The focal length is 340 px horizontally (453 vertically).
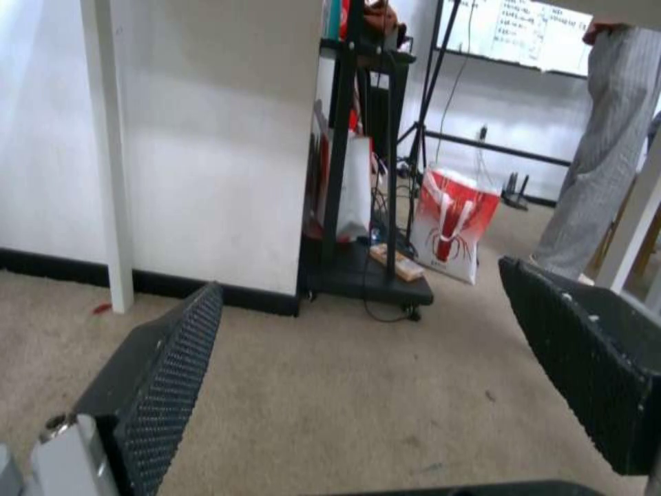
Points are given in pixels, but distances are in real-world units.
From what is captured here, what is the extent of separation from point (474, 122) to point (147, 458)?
319.5 cm

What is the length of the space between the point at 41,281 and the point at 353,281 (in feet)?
2.751

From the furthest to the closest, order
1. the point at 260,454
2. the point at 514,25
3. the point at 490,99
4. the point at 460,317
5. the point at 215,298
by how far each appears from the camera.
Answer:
the point at 490,99 > the point at 514,25 > the point at 460,317 > the point at 260,454 > the point at 215,298

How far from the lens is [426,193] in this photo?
1.353 metres

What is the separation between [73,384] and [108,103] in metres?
0.428

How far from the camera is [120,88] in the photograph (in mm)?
763

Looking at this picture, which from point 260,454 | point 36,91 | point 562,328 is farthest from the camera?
point 36,91

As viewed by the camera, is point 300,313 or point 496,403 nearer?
point 496,403

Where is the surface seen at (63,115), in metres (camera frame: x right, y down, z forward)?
(-0.629, -0.246, 0.777)

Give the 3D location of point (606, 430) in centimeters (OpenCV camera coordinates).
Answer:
(6.3, 3.0, 7.6)

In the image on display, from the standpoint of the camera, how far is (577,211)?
4.434 feet

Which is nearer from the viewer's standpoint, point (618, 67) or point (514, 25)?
point (618, 67)

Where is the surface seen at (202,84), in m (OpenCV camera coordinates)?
(-0.298, -0.296, 0.770)

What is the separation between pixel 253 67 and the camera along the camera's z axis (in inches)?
30.17

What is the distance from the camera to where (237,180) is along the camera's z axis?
839mm

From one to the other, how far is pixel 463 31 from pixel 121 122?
2369mm

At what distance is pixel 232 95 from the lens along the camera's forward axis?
0.780m

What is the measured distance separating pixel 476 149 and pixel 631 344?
314.8 cm

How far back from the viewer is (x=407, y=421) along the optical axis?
2.370ft

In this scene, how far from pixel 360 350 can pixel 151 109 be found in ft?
2.222

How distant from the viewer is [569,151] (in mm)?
2956

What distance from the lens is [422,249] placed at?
4.571ft

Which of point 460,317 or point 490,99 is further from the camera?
point 490,99
